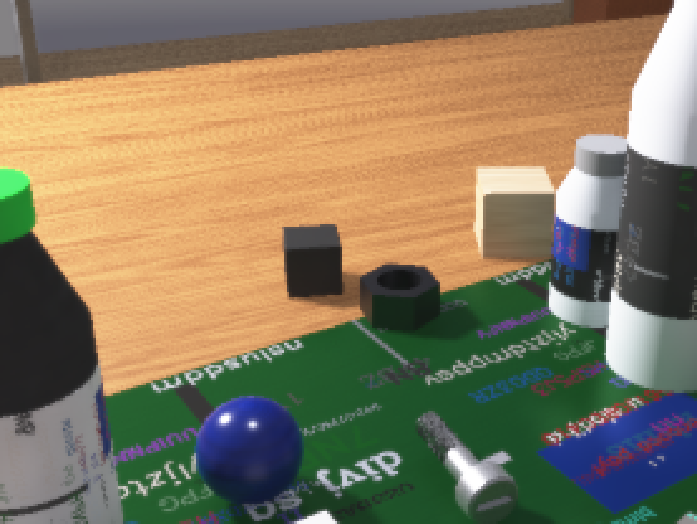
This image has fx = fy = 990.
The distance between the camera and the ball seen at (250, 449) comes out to 381 mm.
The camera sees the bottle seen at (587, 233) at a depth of 503 mm.
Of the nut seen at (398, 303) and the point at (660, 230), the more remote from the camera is the nut seen at (398, 303).
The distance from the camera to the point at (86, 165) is 768 mm.
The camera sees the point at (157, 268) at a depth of 605 mm.
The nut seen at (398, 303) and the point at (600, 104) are 457 mm apart.
